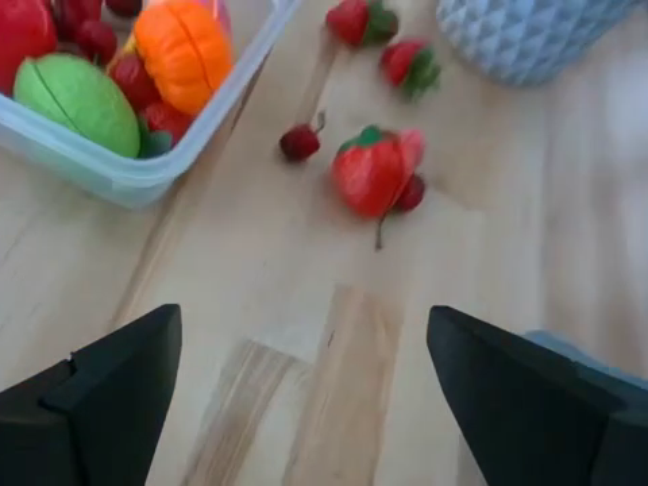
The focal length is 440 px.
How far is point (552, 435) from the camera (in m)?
0.067
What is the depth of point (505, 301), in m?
0.276
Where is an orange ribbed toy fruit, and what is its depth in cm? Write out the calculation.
Pixel: (180, 38)
Edges: (148, 74), (223, 30)
Size in the image = √((223 - 148)² + (74 - 30)²) = 87 px
Actual size ≈ 4.2 cm
Distance = focal length × actual size / size in the image = 440 × 4.2 / 87 = 21.2 cm
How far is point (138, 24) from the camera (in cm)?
20.7
